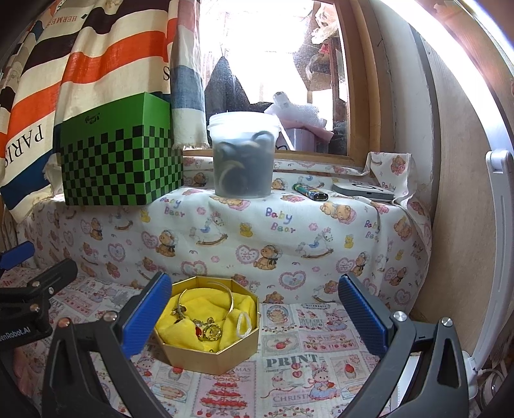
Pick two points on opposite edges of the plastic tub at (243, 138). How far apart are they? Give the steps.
Real size: about 7.6 cm
Edge pixels: (213, 155), (274, 155)
Size in the image = 274 - 213 = 61 px
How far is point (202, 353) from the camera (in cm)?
13.2
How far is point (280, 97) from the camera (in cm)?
37.8
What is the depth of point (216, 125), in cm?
21.7
